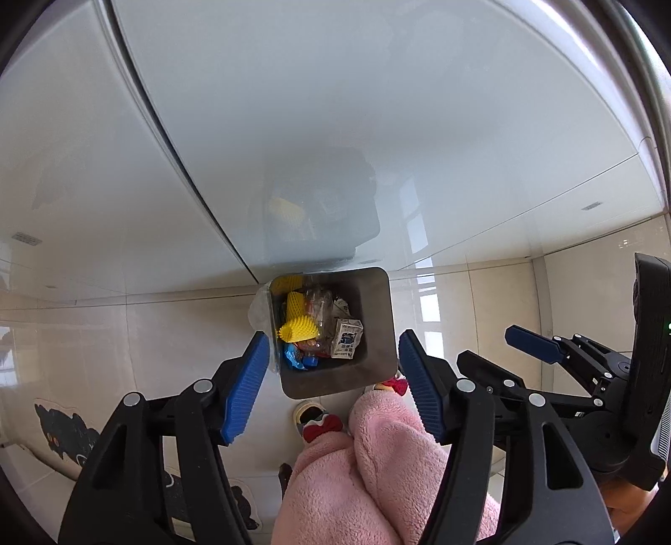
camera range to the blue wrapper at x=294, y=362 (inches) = 18.5
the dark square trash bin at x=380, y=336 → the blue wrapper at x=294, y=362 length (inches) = 6.7
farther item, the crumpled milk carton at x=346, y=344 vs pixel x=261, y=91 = crumpled milk carton at x=346, y=344
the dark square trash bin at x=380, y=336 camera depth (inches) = 18.0
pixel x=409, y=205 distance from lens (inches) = 9.3
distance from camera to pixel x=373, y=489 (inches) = 14.1
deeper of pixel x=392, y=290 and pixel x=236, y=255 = pixel x=392, y=290
